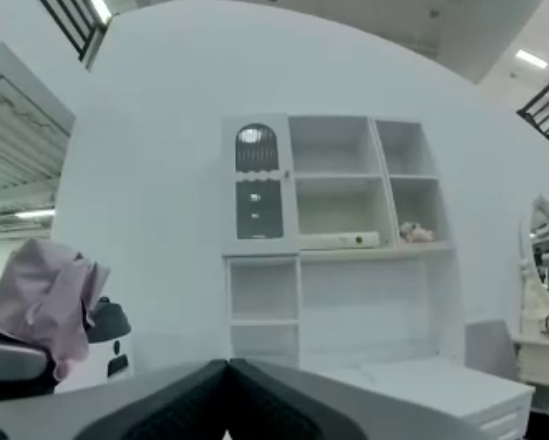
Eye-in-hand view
Find the real distance, not the image one, between the umbrella located at (x=48, y=293) and the point at (x=171, y=90). Use a full sentence.
As the crow flies, the umbrella located at (x=48, y=293) to the point at (x=171, y=90) is 1.68 m.
Nearer to camera: the point at (x=375, y=312), or the umbrella located at (x=48, y=293)? Use a full sentence.
In the comparison between the point at (x=375, y=312) and the umbrella located at (x=48, y=293), the closer to the camera is the umbrella located at (x=48, y=293).
Give the depth of the point at (x=385, y=294) relative to the camera. Use a full sentence.
The point at (x=385, y=294) lies at roughly 1.15 m from the camera.
how far away is the point at (x=307, y=125) from the camera in this shot
Tell me briefly.
The camera depth at the point at (x=307, y=125) is 1.17 m.
How far is the point at (x=204, y=62) from where the picture was taken? Use a full sentence.
The point at (x=204, y=62) appears at a camera distance of 1.53 m.
Distance of the point at (x=407, y=44) from the lens? Use a full sentence.
The z-distance from the camera to the point at (x=407, y=44) is 3.39 m.
